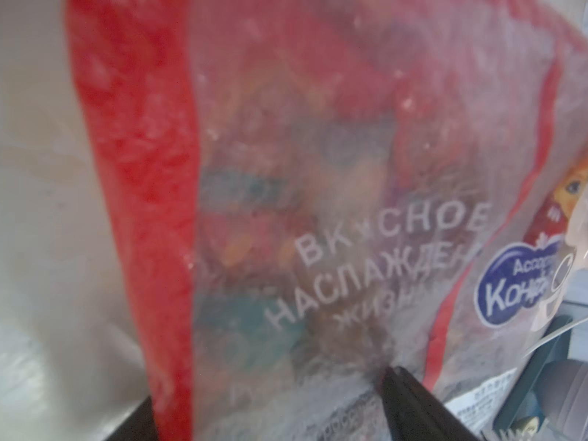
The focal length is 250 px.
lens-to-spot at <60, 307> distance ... 6.5 centimetres
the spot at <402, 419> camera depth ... 7.8 centimetres
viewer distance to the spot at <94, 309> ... 6.9 centimetres
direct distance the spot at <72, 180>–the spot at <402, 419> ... 11.5 centimetres
